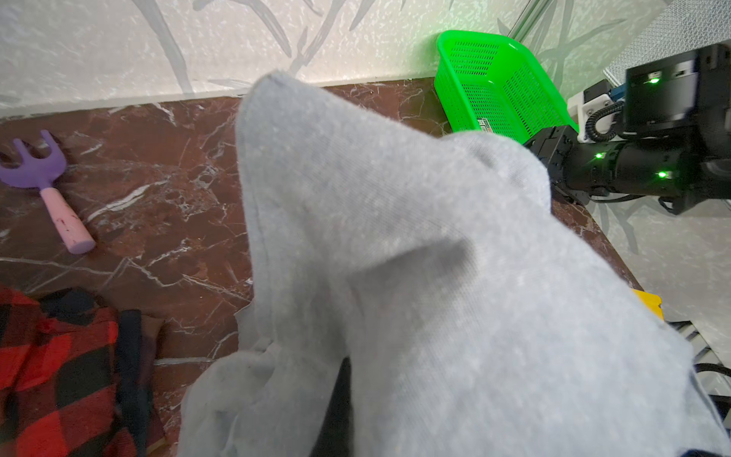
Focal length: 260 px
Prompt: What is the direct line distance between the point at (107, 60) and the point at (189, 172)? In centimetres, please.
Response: 22.0

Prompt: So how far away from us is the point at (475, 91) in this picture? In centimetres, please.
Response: 67.4

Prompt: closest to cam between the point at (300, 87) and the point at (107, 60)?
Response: point at (300, 87)

